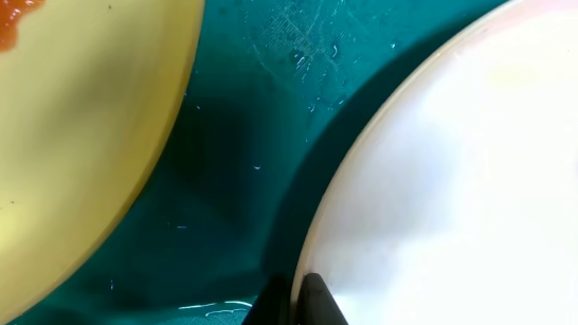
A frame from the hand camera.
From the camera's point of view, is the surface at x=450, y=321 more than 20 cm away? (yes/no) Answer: no
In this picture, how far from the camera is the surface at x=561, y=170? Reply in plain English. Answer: It's about 10.6 cm away.
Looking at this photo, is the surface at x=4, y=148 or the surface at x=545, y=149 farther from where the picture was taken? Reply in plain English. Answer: That would be the surface at x=545, y=149.
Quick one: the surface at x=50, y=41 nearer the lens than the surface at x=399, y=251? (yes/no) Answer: yes
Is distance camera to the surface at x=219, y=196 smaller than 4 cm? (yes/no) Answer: no
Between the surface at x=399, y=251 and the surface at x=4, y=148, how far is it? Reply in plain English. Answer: That's roughly 10.5 cm.
